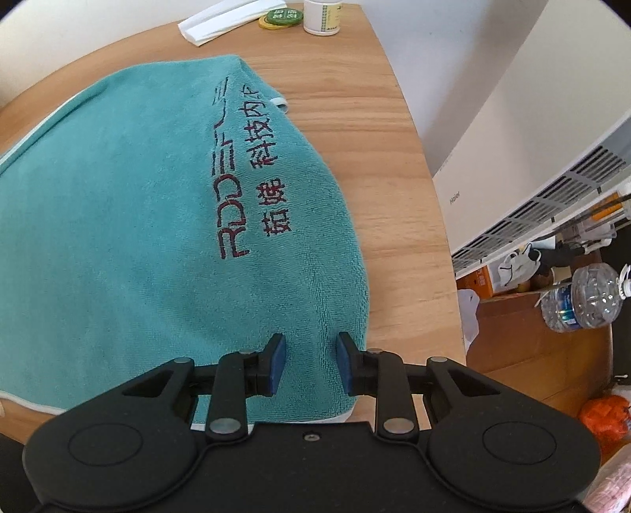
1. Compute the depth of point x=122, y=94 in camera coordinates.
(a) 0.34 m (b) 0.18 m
b
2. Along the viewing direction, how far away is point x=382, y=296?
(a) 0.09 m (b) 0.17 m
b
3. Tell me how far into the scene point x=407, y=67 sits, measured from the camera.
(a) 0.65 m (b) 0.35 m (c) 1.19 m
b
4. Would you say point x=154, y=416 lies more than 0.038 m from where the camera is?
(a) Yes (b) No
a
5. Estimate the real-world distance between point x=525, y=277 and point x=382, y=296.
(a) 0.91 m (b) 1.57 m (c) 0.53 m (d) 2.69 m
a
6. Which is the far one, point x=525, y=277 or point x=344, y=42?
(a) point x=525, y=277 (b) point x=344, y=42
a
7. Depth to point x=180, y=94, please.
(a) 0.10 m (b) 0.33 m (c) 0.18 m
c
